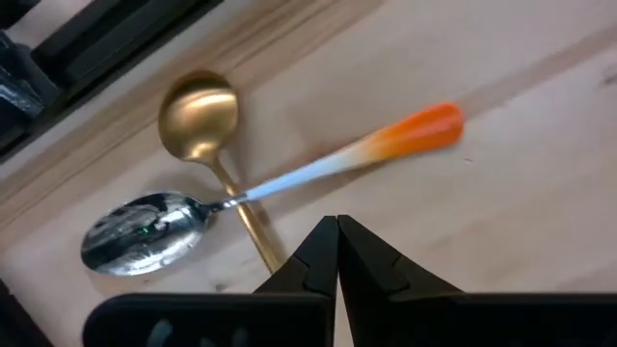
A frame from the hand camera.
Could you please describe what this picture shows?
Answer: Two spoons lie crossed on a pale wooden surface, with dark gripper parts visible at the bottom of the view.
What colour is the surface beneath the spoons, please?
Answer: The surface is a pale, light brown wood colour.
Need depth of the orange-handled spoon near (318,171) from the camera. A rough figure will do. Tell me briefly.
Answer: It's roughly 13 cm from the lens.
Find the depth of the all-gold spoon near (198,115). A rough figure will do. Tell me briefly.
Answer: Around 13 cm.
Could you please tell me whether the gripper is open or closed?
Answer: The gripper appears to be closed.
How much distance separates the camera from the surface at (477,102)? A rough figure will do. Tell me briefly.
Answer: 12 cm or so.
